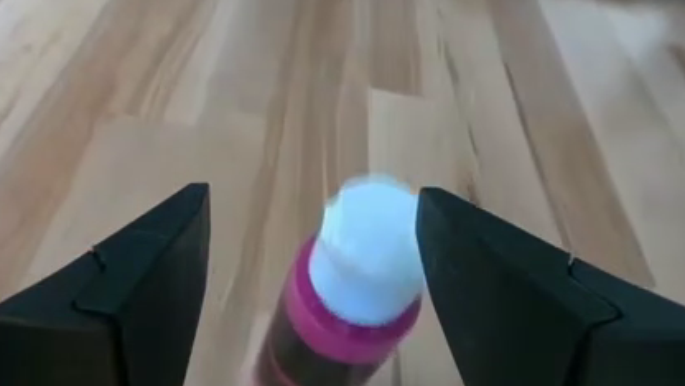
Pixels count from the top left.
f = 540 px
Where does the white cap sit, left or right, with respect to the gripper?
right

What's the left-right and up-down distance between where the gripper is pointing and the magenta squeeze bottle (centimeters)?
right 0.9 cm and down 2.2 cm

